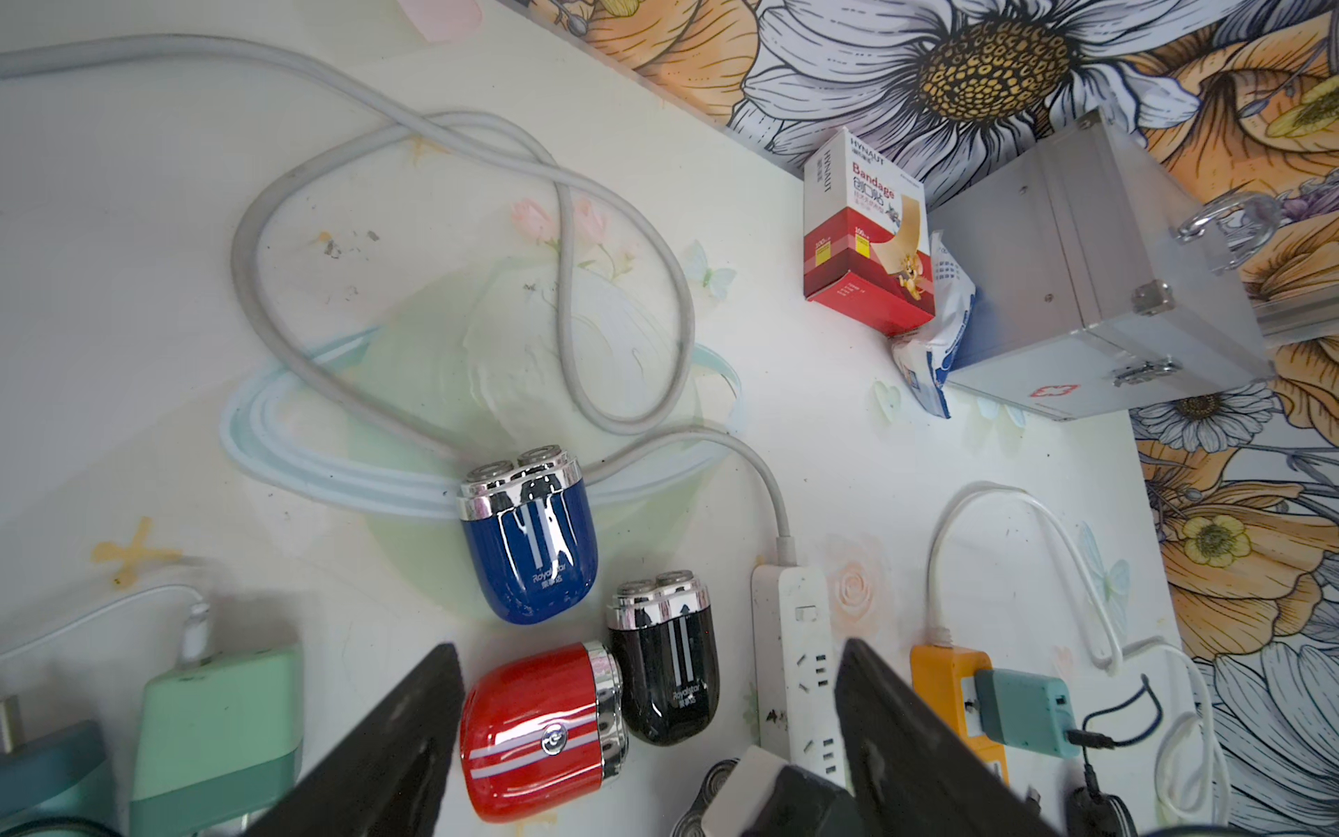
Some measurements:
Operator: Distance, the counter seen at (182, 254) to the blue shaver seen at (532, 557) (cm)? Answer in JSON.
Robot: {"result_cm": 19}
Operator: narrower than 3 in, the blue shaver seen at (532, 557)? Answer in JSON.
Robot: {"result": true}
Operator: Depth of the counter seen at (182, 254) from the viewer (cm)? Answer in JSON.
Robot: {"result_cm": 20}
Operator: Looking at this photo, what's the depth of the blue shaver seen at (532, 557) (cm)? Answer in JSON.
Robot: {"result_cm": 20}
